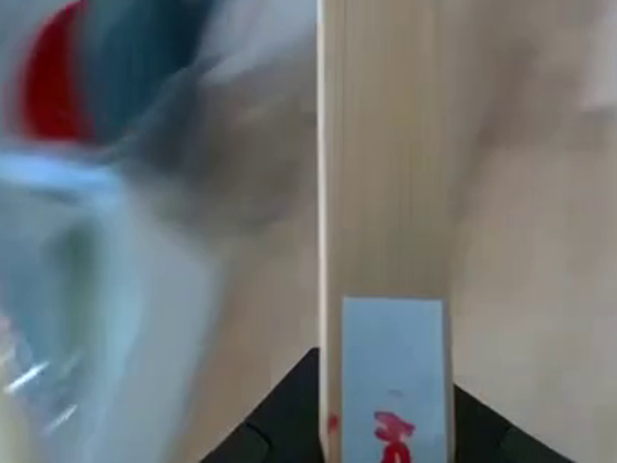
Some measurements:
[request] For this image, is the camera closer to the white label at x=392, y=416 or not, when compared with the spot at x=229, y=226?
[reply] Yep
[request] In this image, is the spot at x=530, y=189 over 300 mm away from the camera?
[reply] Nope
[request] Depth to the spot at x=603, y=293, please. Use millimeters.
[reply] 215 mm
[request] Is the gap between the camera and the spot at x=279, y=451 smaller than 34 mm?
[reply] Nope
[request] How much distance lies between the white label at x=392, y=416 and the spot at x=370, y=323, point to point, in millimeters?
[reply] 11 mm
[request] Of the spot at x=262, y=35 and the spot at x=396, y=396, which one is farther from the camera?
[reply] The spot at x=262, y=35
[request] I'd like the distance from the camera to the spot at x=370, y=323. Use millimeters.
[reply] 71 mm
[request] For the log: distance between the spot at x=396, y=396 and the spot at x=229, y=226, in millimeters?
[reply] 246 mm
